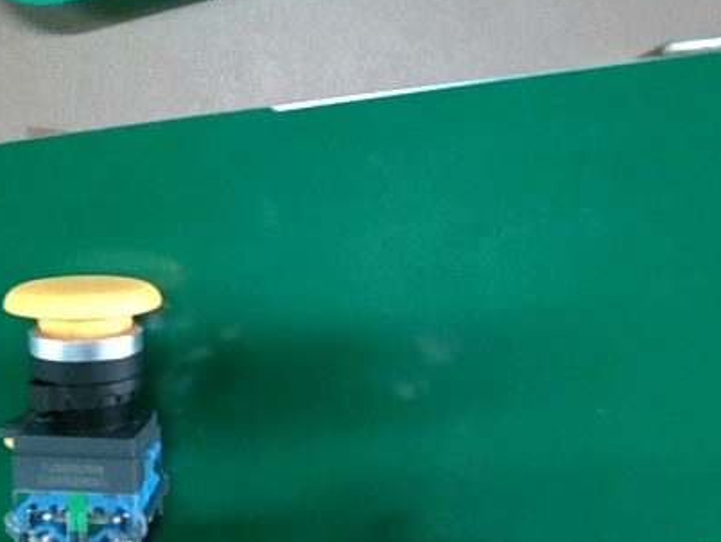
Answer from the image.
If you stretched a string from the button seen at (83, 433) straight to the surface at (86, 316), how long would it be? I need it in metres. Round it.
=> About 0.03 metres.
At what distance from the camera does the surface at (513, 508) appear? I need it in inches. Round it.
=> About 8 inches.
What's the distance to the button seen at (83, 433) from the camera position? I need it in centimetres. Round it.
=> About 17 centimetres.
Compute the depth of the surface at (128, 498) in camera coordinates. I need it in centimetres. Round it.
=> About 17 centimetres.
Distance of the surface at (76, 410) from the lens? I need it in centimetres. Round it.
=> About 17 centimetres.
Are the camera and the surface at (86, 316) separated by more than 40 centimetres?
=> No.
